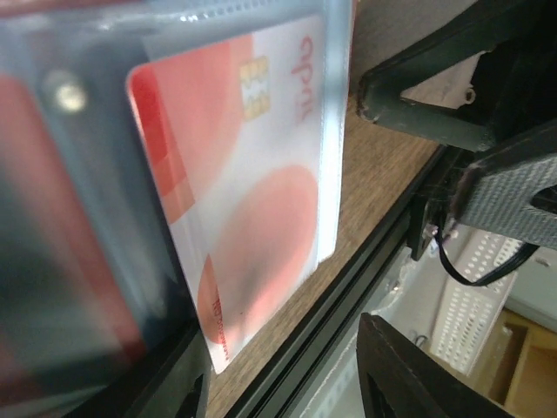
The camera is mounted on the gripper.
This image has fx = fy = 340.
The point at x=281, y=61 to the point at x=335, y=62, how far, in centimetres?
2.3cm
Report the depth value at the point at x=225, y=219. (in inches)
3.2in
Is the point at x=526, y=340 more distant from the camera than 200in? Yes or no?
no
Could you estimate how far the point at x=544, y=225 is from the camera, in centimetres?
7.8cm
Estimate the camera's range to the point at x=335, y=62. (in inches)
3.6in
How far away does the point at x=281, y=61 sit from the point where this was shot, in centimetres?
7.6cm
